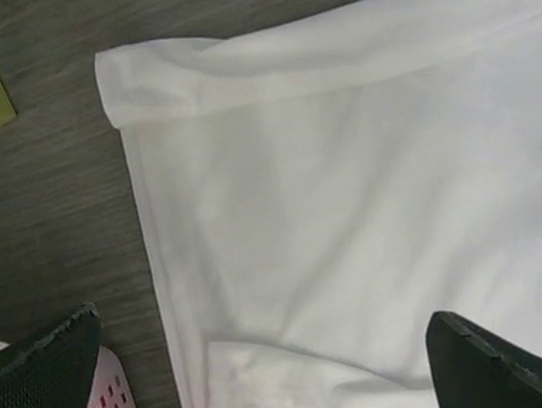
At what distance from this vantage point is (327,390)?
29.3 centimetres

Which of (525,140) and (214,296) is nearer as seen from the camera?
(525,140)

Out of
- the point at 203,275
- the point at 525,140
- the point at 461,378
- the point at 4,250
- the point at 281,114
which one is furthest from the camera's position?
the point at 4,250

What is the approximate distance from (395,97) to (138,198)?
14.4cm

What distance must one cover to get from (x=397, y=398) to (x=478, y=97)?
6.16 inches

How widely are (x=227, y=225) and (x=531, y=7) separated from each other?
0.575 feet

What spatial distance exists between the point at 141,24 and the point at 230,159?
0.08 m

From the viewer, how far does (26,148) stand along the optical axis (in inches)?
12.49

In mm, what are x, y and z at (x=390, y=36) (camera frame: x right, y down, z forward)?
(56, -78, 265)

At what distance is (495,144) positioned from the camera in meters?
0.26

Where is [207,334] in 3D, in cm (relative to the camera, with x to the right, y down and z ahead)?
(-3.5, 7.3, 30.7)

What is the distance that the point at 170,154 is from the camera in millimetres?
297

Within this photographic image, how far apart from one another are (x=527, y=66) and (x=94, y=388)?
0.25 metres

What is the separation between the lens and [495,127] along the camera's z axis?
259 millimetres

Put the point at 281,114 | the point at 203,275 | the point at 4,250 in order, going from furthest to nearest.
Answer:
the point at 4,250 → the point at 203,275 → the point at 281,114

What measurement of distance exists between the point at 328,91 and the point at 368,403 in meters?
0.16

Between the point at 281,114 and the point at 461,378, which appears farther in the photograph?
the point at 281,114

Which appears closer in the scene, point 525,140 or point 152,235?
point 525,140

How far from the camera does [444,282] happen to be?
274mm

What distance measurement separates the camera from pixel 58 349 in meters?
0.12

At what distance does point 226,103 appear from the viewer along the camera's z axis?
0.914 ft

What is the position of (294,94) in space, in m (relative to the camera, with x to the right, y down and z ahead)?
(0.012, -0.053, 0.278)

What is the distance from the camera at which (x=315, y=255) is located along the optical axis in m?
0.29
